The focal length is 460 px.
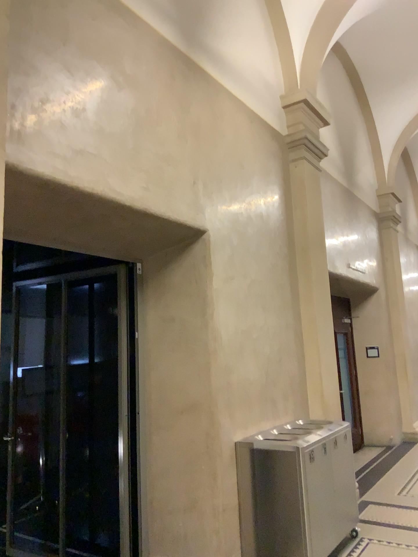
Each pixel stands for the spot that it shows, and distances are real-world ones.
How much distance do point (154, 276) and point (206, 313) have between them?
56cm

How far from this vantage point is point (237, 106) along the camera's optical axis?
467 cm

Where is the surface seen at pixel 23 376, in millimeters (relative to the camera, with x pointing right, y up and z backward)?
(-1796, -1015, -4512)

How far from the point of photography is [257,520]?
3.72 metres

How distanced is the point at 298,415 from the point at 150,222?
2768 millimetres

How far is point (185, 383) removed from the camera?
3.72 metres

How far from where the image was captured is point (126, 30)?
3.30 m

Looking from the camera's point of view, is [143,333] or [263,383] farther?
[263,383]

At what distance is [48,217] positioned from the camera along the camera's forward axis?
2.88m

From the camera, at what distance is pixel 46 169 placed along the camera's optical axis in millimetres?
2562

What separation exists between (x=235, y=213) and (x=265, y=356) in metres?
1.39

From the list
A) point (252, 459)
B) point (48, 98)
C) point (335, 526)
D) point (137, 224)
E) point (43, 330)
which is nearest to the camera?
point (48, 98)

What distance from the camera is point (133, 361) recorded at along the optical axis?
3848 millimetres

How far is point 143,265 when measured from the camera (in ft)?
13.0

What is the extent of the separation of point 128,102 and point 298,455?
112 inches

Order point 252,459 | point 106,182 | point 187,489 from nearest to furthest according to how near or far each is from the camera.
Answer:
point 106,182 < point 187,489 < point 252,459

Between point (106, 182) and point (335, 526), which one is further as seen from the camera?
point (335, 526)

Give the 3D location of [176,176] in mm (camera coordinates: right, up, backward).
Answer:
(-246, 748, -3592)

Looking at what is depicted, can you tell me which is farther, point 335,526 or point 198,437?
point 335,526

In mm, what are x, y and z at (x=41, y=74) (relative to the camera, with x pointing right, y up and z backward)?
(-939, 1118, -2604)

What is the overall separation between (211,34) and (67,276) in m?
2.67

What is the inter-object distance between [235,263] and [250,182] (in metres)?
0.95

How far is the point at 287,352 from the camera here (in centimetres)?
480
